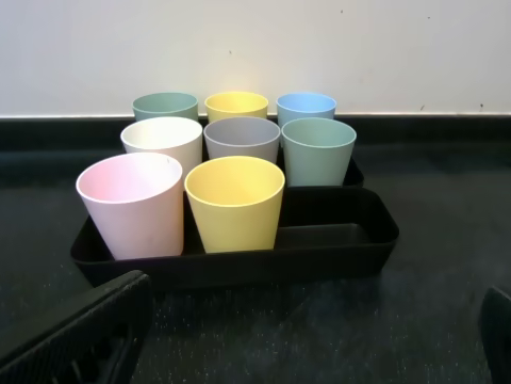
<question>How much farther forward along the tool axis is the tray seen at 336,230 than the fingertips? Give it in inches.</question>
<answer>Still 9 inches.</answer>
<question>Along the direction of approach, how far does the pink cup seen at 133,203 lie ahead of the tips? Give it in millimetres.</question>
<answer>130 millimetres forward.</answer>
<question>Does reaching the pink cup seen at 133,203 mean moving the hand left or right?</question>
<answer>The answer is left.</answer>
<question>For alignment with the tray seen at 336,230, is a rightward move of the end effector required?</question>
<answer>Yes.</answer>
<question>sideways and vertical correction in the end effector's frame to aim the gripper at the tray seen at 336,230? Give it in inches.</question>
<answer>Move 1 inch right and 5 inches down.</answer>
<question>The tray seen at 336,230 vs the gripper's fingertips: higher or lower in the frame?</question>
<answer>In the frame, the tray seen at 336,230 appears higher than the gripper's fingertips.</answer>
